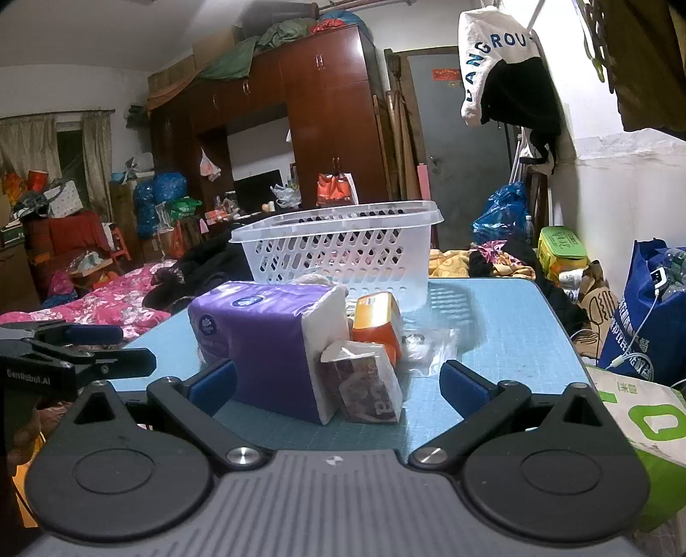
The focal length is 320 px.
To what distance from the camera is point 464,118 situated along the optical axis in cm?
117.6

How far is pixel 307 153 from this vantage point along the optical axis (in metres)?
2.629

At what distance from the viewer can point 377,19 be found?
2.414 meters

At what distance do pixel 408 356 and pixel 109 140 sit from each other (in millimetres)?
4351

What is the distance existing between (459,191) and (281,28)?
89.57 inches

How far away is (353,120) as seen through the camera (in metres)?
2.397

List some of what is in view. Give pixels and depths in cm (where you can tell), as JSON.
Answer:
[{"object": "orange box", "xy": [377, 321], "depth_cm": 27.6}, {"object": "reddish-brown pouch", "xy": [366, 381], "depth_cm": 20.6}, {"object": "clear wrapper", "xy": [433, 342]}]

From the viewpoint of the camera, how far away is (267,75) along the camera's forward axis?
2453 millimetres

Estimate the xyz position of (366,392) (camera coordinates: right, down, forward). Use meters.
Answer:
(0.018, 0.073, 0.211)

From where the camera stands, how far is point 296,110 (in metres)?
2.508

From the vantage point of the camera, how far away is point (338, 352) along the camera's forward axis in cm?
21.0

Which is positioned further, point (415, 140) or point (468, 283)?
point (415, 140)

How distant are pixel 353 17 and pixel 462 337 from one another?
319.6 centimetres

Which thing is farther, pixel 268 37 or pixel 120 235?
pixel 120 235

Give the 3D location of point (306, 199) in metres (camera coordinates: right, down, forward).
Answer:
(-0.295, -0.784, 2.774)

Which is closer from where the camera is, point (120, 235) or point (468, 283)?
point (468, 283)

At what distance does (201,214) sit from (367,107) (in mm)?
2032

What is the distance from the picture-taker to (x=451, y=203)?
8.713ft
